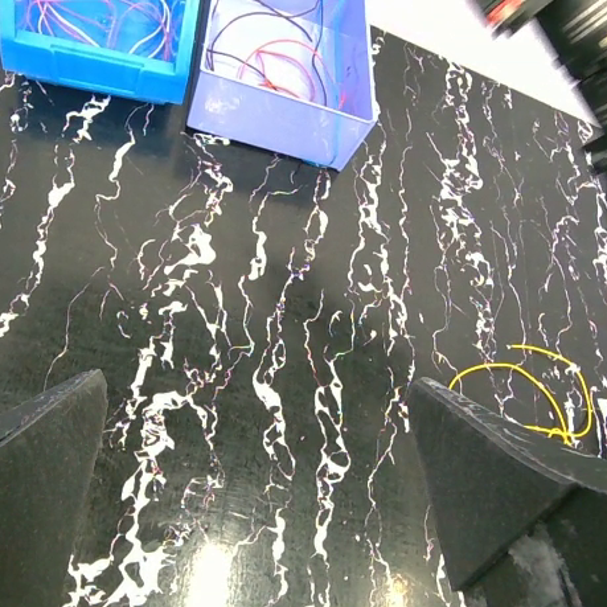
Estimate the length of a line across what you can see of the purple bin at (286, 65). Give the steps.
True span ≈ 18.2 cm
Edge pixels: (201, 56), (374, 89)
Span in pixels = √((374 - 201)² + (89 - 56)²) = 176 px
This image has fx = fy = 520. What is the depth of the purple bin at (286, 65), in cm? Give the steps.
Distance from the camera = focal length · true span / span in pixels = 520 · 18.2 / 176 = 53.8 cm
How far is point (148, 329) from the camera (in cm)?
40.6
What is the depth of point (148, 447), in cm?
37.2
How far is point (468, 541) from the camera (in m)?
0.095
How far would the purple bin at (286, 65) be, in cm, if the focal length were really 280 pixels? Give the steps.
Distance from the camera = focal length · true span / span in pixels = 280 · 18.2 / 176 = 29.0 cm
